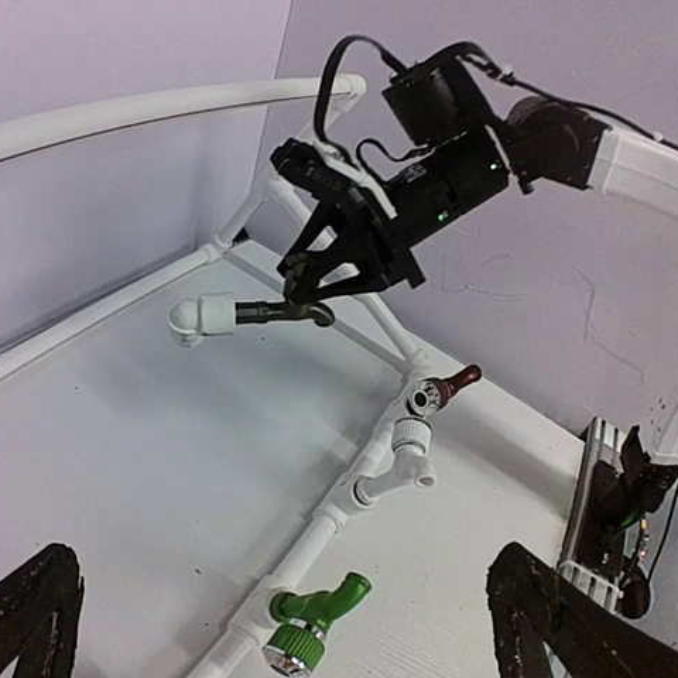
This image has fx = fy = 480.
**Question:** gripper pushed 50 cm where it points... still short of the held faucet at (260, 312)?
**Answer:** no

**Question:** Would the tool's pointing direction hit within 4.2 cm of the held faucet at (260, 312)?
**Answer:** no

